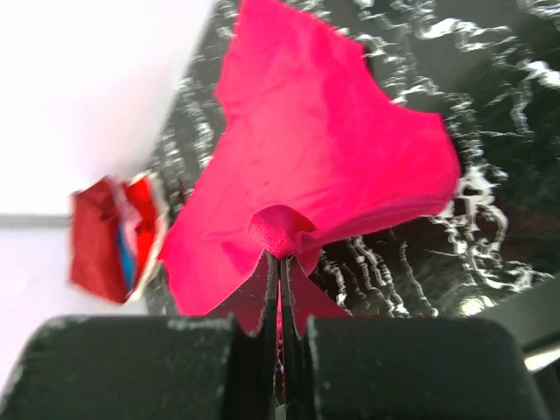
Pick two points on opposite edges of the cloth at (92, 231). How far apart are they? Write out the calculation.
Physical span ≈ 25.4 cm
Opposite edges: (88, 189), (99, 296)
Apparent span = √((99 - 88)² + (296 - 189)²) = 108 px
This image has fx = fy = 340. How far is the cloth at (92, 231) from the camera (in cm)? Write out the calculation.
Distance = focal length · physical span / apparent span = 340 · 25.4 / 108 = 80.0 cm
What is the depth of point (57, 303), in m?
0.87
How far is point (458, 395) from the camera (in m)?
0.03
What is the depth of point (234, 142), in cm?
59.8
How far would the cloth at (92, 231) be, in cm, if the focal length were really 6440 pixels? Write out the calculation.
Distance = focal length · physical span / apparent span = 6440 · 25.4 / 108 = 1514.6 cm
